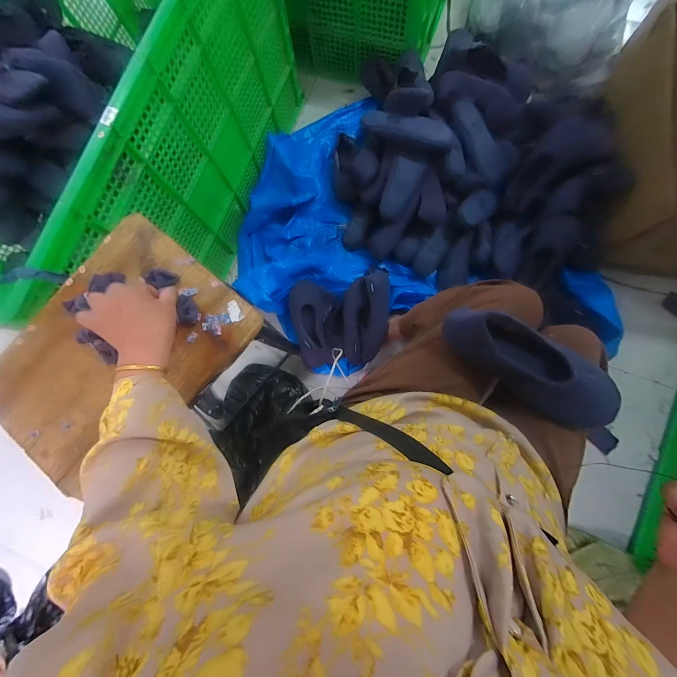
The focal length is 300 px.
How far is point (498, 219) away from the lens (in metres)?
0.930

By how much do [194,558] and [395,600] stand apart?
0.124 meters

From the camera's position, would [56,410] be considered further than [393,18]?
No

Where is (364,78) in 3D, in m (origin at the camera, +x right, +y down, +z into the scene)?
(0.094, -0.926, 1.053)

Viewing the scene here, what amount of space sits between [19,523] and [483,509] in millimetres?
1536

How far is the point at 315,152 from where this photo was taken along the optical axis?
3.446 feet

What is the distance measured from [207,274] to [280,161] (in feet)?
2.252

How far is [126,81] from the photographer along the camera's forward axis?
50.6 centimetres

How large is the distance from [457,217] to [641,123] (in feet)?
1.934

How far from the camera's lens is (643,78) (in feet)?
2.832

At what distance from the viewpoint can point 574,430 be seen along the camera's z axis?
1.391ft

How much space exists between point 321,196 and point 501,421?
90.9 centimetres

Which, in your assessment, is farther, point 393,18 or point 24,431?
point 393,18

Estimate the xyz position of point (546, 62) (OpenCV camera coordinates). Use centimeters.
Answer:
(65.9, -87.5, 93.7)

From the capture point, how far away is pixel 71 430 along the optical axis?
0.454 m

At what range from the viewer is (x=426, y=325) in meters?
0.609

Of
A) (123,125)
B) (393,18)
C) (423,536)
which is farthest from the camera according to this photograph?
(393,18)

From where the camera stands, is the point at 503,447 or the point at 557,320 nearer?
the point at 503,447

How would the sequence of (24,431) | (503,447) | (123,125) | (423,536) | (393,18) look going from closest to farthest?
1. (423,536)
2. (503,447)
3. (24,431)
4. (123,125)
5. (393,18)

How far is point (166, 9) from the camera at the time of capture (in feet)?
1.708

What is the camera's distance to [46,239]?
0.479m

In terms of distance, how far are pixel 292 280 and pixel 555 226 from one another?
2.690 feet

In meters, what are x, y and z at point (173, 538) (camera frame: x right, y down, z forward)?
(-0.118, 0.143, 0.212)
